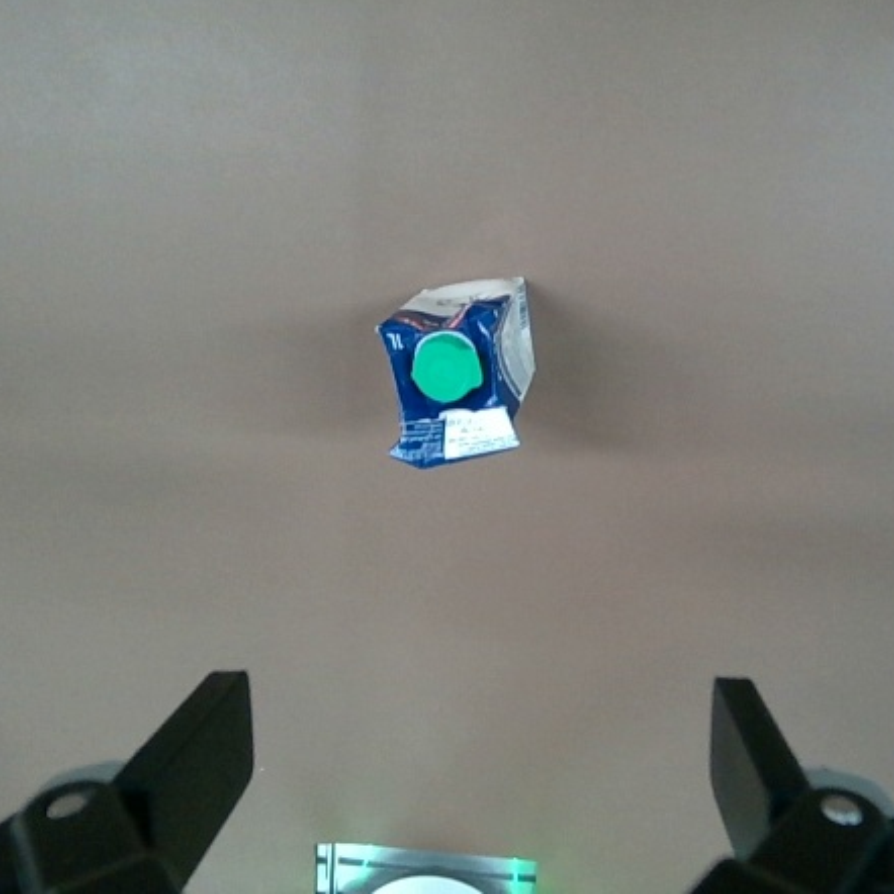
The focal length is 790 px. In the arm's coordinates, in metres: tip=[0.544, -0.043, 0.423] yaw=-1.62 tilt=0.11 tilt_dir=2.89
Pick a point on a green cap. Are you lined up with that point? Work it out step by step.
Green cap: pixel (448, 369)
Going straight down, the gripper lands at: (531, 375)
Error right in the picture ≈ -0.040 m
Error up in the picture ≈ 0.027 m
Picture right, in the arm's axes = (cos(yaw), sin(yaw)) = (cos(-1.62), sin(-1.62)) = (-0.049, -0.999)
Picture up, in the arm's axes = (-sin(yaw), cos(yaw)) = (0.999, -0.049)
Move = error right × picture right + error up × picture up = -0.040 × (-0.049, -0.999) + 0.027 × (0.999, -0.049) = (0.029, 0.039) m
New position = tip + move = (0.544, -0.043) + (0.029, 0.039) = (0.573, -0.004) m
Distance to move = √(0.029² + 0.039²) = 0.049 m
Lined up (within 0.02 m)? 0.049 ≥ 0.02, so no
